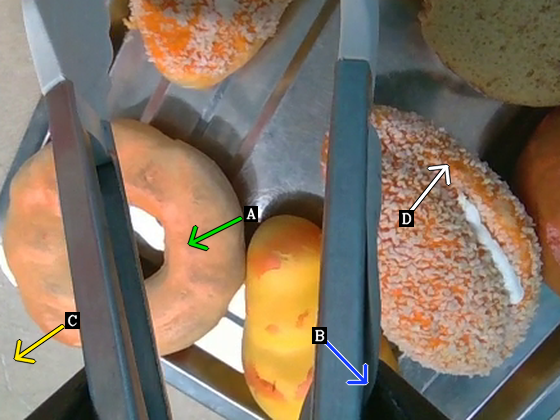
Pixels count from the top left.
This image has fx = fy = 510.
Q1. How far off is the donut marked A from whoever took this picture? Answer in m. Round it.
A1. 0.20 meters

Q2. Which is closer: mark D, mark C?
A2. mark D

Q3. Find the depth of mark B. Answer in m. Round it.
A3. 0.08 meters

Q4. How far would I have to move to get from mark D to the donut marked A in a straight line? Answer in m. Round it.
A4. 0.10 meters

